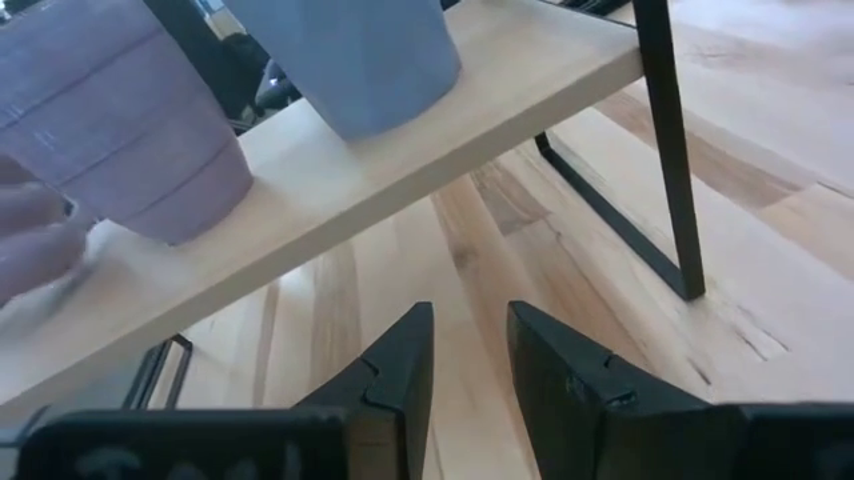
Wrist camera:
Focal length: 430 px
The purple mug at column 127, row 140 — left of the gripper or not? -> Yes.
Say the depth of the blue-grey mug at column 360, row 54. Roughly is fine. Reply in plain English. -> The camera's distance to the blue-grey mug at column 360, row 54 comes out to 175 mm.
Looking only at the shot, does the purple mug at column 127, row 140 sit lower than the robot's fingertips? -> No.
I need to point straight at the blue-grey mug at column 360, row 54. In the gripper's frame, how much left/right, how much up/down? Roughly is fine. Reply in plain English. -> To line the gripper up with the blue-grey mug at column 360, row 54 in its own frame, it should move 38 mm to the left and 66 mm up.
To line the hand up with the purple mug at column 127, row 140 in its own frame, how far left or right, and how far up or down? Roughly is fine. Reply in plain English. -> The in-plane displacement from the gripper axis to the purple mug at column 127, row 140 amounts to 137 mm to the left and 33 mm up.
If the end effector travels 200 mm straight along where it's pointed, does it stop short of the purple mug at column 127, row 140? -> No.
